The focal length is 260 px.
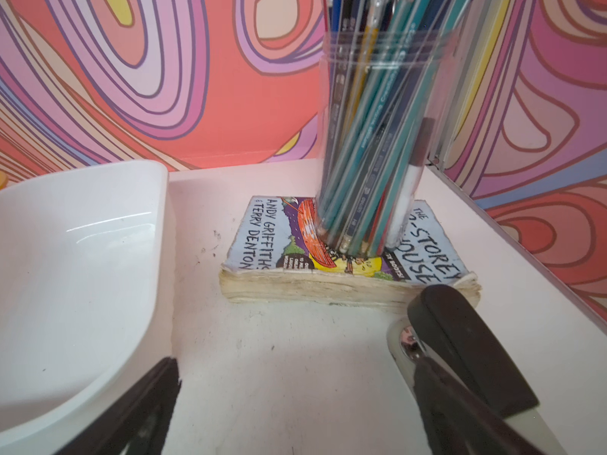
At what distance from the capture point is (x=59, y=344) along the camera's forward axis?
0.605ft

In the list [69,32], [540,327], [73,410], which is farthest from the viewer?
[69,32]

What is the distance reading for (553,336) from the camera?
19.9 centimetres

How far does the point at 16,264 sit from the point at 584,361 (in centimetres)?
46.7

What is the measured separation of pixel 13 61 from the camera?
1.034 ft

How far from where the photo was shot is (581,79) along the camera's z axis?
0.850ft

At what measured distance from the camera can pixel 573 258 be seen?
0.282 meters

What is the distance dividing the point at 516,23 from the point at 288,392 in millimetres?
445

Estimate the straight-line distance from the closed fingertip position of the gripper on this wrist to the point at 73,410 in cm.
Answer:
9.6

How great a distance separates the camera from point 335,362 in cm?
18.2

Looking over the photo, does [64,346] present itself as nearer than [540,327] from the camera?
Yes

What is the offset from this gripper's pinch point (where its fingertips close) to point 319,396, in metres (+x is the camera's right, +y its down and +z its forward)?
(0.016, 0.053, 0.073)

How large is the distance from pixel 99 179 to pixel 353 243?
0.908ft

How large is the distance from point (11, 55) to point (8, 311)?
32.4 centimetres

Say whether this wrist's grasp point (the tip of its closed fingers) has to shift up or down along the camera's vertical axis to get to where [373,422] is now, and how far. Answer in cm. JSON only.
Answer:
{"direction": "down", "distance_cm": 6.1}

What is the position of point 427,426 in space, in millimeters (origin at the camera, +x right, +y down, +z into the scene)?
(41, 62, 87)

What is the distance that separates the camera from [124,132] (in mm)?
383

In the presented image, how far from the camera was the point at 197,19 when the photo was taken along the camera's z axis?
1.058 ft

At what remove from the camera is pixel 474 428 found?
0.067m

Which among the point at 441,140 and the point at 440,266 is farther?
the point at 441,140

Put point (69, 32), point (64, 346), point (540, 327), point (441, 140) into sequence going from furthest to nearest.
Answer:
1. point (441, 140)
2. point (69, 32)
3. point (540, 327)
4. point (64, 346)

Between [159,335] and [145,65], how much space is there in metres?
0.356

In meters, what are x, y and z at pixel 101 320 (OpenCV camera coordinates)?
(-0.164, 0.071, 0.199)

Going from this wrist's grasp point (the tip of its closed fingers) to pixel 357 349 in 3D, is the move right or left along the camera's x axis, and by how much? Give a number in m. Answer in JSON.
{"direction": "right", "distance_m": 0.045}

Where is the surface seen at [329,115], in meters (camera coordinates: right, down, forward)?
(0.018, -0.077, 0.186)

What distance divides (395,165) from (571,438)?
18.1 cm

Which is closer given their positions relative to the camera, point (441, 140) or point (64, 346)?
point (64, 346)
